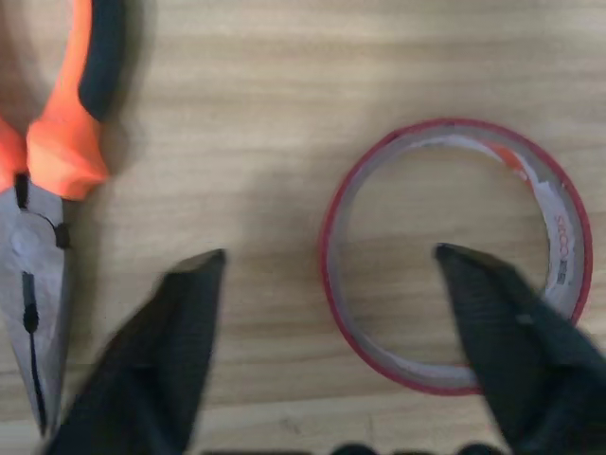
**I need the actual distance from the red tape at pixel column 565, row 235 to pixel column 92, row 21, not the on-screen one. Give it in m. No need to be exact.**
0.18 m

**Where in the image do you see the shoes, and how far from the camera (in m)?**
no shoes in this image

